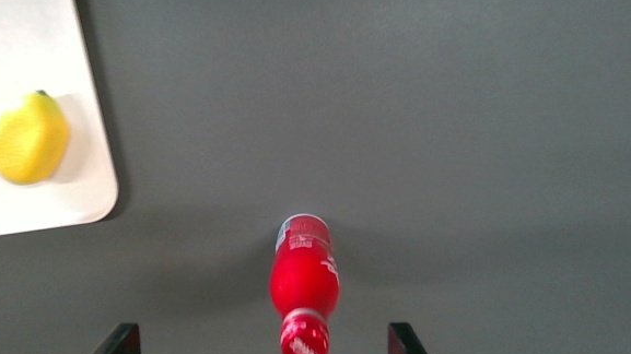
teleop check: sideways distance from claw to the bottle?
2.1 centimetres right
Estimate how much forward motion is left before the fingertips come level with the bottle.
Approximately 10.2 centimetres
